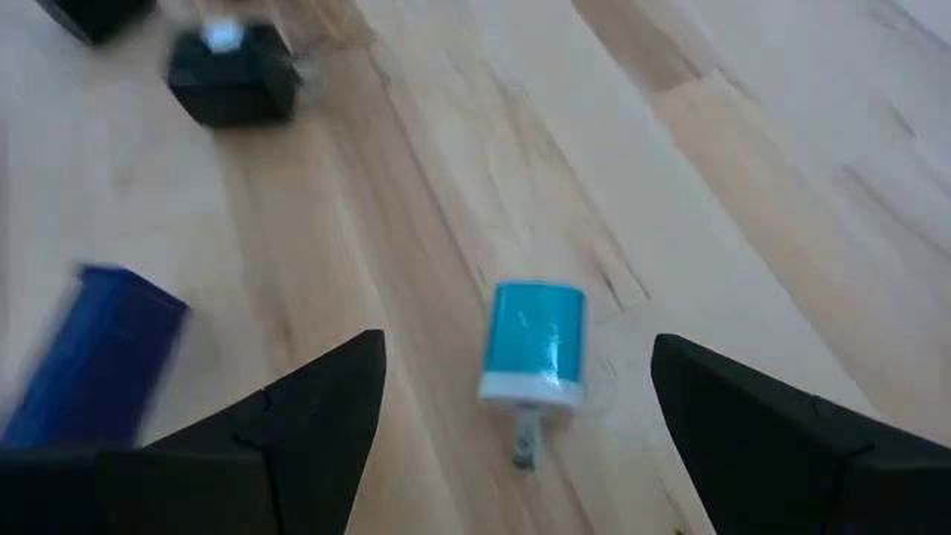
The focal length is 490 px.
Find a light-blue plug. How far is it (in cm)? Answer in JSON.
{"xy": [538, 330], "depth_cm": 13.6}
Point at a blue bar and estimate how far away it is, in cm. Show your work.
Location: (110, 357)
Edge pixels: (47, 349), (149, 398)
Size in the image = √((149 − 47)² + (398 − 349)²) = 113 px
True size ≈ 3.3 cm
Distance from the camera = focal length × true size / size in the image = 490 × 3.3 / 113 = 14.3 cm
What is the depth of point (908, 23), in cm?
21.4
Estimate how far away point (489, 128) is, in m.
0.203
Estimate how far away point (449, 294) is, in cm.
17.3
